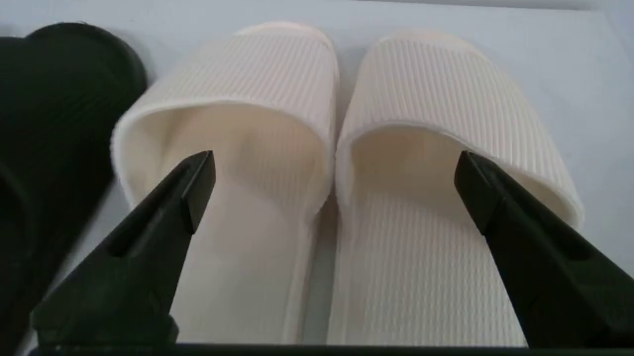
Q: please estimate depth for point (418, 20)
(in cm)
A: About 25.8 centimeters.
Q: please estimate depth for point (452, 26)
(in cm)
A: About 25.5 centimeters.
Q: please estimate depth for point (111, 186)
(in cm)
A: About 21.6 centimeters.
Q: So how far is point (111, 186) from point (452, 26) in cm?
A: About 27.8 centimeters.
